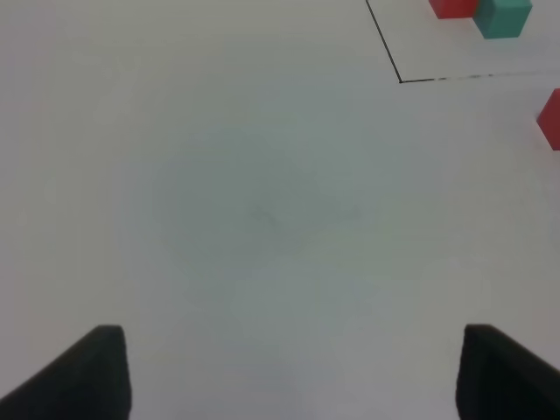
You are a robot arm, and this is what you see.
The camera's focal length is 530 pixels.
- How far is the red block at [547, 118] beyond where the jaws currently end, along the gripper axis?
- 36.5 centimeters ahead.
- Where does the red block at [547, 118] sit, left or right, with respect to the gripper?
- Looks like right.
